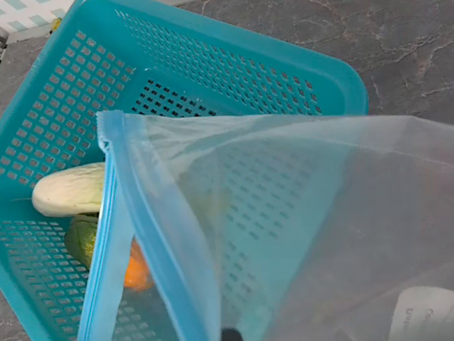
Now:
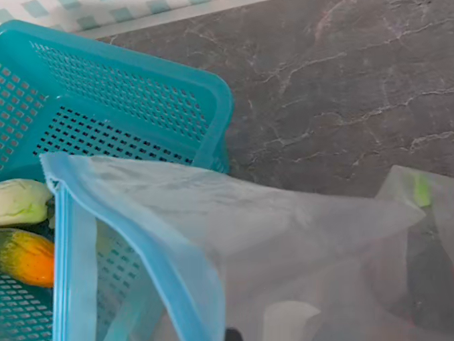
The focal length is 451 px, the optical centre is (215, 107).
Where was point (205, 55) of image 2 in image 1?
[316, 24]
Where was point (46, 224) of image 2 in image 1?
hidden
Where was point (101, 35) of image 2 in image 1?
out of view
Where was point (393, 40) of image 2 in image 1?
out of view
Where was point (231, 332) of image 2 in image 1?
on the gripper
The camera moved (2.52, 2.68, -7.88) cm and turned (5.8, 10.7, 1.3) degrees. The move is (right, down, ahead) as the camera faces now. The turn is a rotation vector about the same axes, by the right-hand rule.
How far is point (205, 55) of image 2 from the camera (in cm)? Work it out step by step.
Match in image 1: (316, 24)
Lens distortion: small, but non-square pixels can throw off triangulation
Depth by eye ≈ 53.3 cm
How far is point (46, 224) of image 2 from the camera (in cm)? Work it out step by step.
Match in image 1: hidden, so can't triangulate
Depth by eye ≈ 51.0 cm
